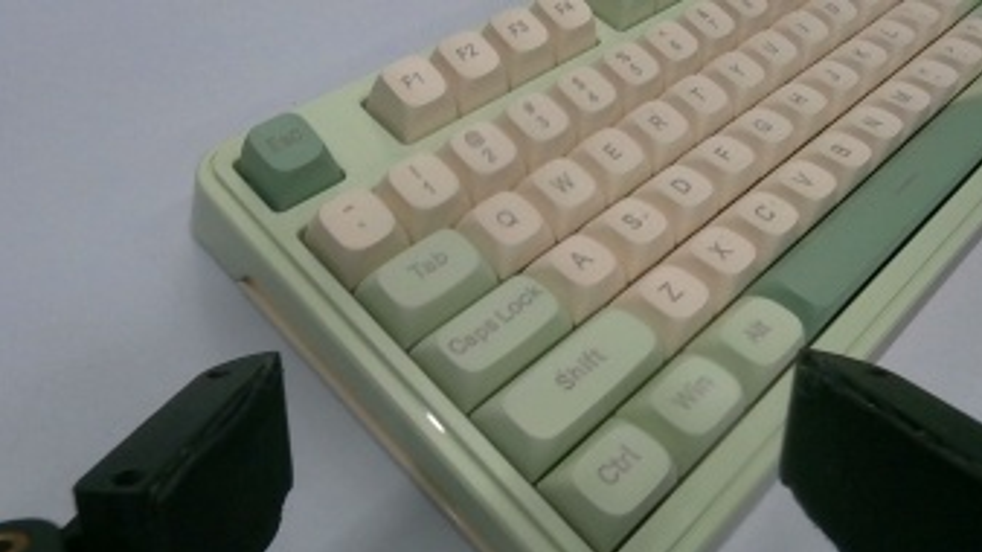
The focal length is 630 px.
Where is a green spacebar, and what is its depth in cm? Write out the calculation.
Pixel: (814, 280)
Opposite edges: (867, 184), (914, 232)
Span in pixels = sqrt((914 - 867)^2 + (232 - 184)^2) = 67 px
Real span: about 1.7 cm
Depth = focal length * real span / span in pixels = 630 * 1.7 / 67 = 16.0 cm
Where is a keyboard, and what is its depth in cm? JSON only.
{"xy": [634, 196], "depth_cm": 15.7}
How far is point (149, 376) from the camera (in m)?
0.153
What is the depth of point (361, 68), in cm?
22.4
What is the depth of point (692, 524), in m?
0.119
